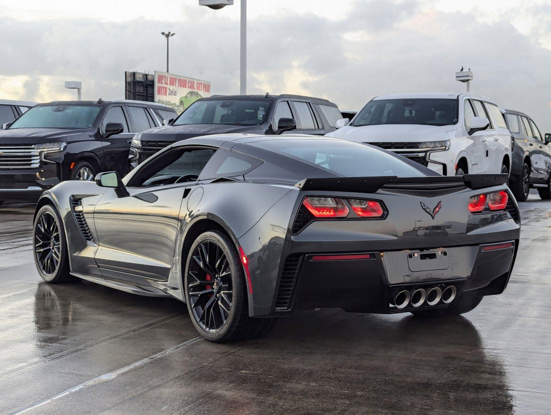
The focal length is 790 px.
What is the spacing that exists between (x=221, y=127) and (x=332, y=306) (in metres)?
8.72

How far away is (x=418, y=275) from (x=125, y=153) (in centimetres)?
1187

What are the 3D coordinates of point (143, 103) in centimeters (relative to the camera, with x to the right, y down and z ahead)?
(-284, -224, 1708)

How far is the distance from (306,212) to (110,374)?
1416 mm

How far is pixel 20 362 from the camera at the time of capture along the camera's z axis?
461 centimetres

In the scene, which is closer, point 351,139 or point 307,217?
point 307,217

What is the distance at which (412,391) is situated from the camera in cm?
407

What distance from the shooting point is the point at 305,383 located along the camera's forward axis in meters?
4.20

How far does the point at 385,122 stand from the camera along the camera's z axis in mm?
13484

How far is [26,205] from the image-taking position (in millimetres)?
16500

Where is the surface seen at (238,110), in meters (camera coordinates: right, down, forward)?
(-0.65, -1.69, 13.82)

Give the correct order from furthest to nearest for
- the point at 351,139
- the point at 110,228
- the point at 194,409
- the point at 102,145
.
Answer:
the point at 102,145, the point at 351,139, the point at 110,228, the point at 194,409

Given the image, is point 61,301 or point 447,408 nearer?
point 447,408

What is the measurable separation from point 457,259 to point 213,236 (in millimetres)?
1520

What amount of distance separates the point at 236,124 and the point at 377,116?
2.45 m

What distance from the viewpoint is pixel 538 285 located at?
7.17 meters

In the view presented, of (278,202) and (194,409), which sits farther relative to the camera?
(278,202)

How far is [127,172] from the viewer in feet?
53.0

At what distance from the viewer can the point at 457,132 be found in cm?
1278

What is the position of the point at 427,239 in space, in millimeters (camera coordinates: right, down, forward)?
(915, 194, 4770)

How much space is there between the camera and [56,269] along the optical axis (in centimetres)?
698

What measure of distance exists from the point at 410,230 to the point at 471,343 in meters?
0.94

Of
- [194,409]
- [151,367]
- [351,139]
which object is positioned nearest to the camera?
[194,409]
